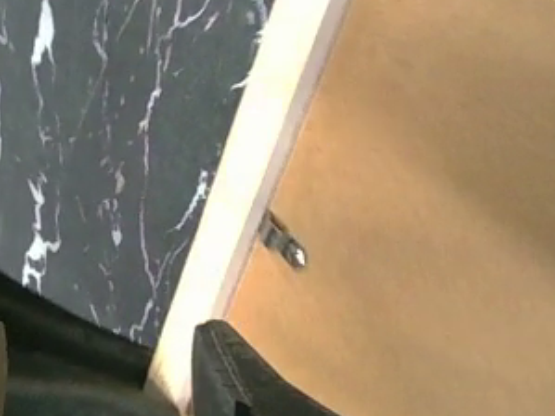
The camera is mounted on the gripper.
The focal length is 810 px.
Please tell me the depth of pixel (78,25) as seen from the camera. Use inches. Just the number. 11.4
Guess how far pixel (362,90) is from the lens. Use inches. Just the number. 7.9
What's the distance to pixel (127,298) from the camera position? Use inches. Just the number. 12.0
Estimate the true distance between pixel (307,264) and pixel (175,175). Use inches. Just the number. 2.7
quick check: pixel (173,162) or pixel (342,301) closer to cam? pixel (342,301)
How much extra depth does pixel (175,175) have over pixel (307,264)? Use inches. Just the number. 1.9
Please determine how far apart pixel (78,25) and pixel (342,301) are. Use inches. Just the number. 5.8
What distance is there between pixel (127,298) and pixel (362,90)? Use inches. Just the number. 5.7
